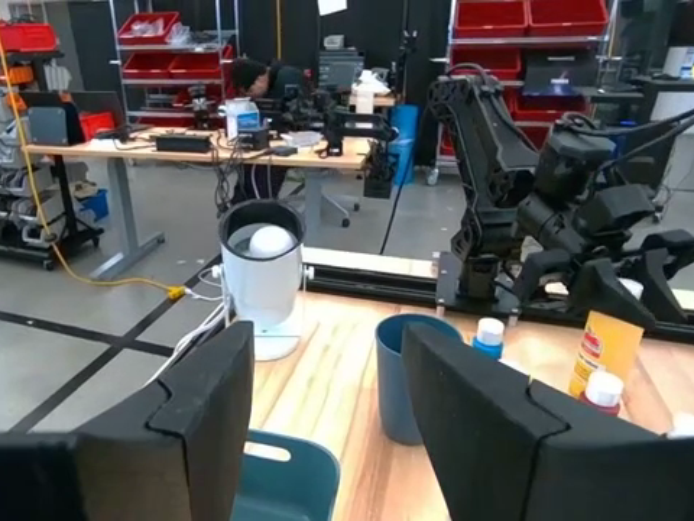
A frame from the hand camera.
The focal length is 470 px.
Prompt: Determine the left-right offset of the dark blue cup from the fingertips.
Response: Close to 3.8 inches right.

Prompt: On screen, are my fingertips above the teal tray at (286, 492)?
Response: Yes.

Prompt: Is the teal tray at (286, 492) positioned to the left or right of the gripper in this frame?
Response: The answer is left.

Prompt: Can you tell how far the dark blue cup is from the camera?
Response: I'd say 18.8 inches.

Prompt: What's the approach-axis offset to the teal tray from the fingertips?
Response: Looks like 8.9 inches.

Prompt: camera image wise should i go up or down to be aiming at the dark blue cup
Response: Down.

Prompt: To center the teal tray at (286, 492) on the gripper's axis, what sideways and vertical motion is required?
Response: It's 0.5 inches left and 11.0 inches down in the gripper's frame.

